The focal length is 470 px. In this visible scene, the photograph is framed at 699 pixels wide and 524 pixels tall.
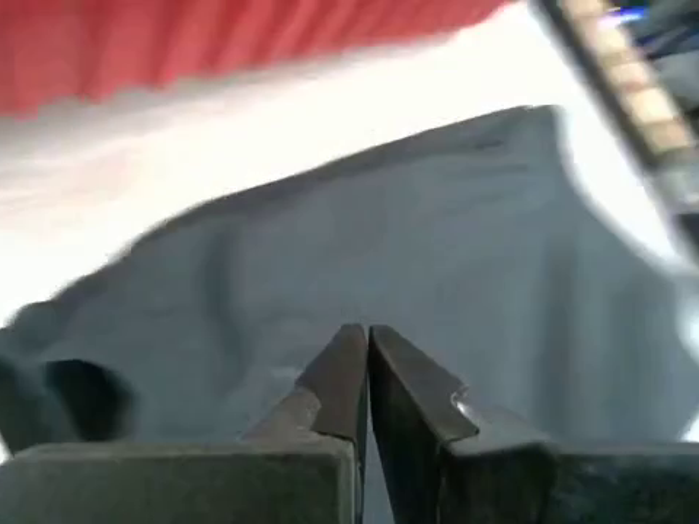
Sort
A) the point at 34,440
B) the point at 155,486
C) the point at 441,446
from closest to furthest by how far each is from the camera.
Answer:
the point at 155,486 → the point at 441,446 → the point at 34,440

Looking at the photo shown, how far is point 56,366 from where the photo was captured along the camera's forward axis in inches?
6.87

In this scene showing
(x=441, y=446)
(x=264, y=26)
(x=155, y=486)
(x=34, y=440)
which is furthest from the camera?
(x=264, y=26)

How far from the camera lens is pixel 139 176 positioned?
0.241m

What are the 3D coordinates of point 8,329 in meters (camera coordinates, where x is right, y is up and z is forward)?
(-0.133, -0.026, 0.174)

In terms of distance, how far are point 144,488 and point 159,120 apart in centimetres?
26.3

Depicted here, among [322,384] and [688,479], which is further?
[322,384]

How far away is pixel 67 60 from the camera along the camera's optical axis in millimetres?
177

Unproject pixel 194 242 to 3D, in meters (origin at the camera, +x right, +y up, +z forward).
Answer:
(-0.077, 0.010, 0.231)

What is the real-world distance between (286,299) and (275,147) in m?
0.106

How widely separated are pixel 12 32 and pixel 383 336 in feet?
0.525

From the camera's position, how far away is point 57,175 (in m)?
0.217

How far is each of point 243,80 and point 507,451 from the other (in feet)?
1.015

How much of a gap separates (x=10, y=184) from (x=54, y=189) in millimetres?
18

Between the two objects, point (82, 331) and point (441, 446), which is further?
point (82, 331)

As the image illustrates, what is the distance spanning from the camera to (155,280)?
21.4cm

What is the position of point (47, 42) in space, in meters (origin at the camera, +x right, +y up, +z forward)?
(-0.109, 0.079, 0.163)

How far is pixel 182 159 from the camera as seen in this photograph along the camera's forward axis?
0.850ft

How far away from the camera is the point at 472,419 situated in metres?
0.064

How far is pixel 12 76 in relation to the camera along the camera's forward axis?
0.170 meters

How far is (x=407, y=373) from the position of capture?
0.080 m

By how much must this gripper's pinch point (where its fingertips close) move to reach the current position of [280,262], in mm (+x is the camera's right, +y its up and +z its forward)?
(-41, 20, 145)

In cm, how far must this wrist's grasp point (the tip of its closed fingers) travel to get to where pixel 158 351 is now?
12.7

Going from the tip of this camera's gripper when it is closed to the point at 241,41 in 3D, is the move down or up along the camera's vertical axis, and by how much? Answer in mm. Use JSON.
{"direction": "up", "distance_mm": 132}

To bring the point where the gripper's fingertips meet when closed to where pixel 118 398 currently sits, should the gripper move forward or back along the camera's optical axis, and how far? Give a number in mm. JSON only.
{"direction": "forward", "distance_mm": 74}

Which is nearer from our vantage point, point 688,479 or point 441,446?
point 688,479

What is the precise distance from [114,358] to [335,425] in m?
0.160
